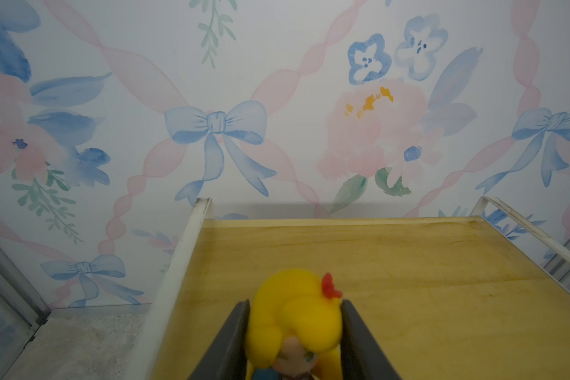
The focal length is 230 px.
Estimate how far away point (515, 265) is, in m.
0.194
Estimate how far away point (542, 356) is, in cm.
13.7
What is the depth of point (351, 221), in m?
0.222
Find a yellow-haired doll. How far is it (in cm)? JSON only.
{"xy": [294, 331], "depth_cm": 7.2}
